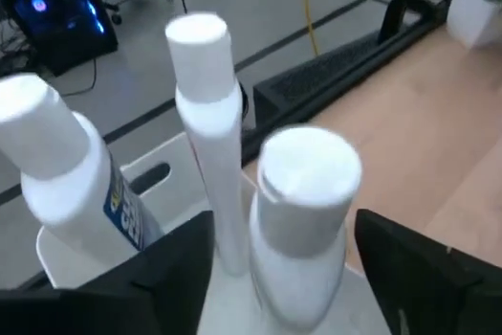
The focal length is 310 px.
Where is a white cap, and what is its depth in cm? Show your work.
Location: (18, 113)
Edges: (5, 152), (58, 95)
Apparent size = √((58 - 5)² + (152 - 95)²) = 78 px
Physical size ≈ 2.6 cm
Depth = focal length · physical size / apparent size = 310 · 2.6 / 78 = 10.3 cm
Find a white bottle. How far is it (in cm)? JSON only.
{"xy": [82, 201], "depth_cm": 11.4}
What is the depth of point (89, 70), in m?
2.10
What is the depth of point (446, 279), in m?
0.06
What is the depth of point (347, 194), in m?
0.07
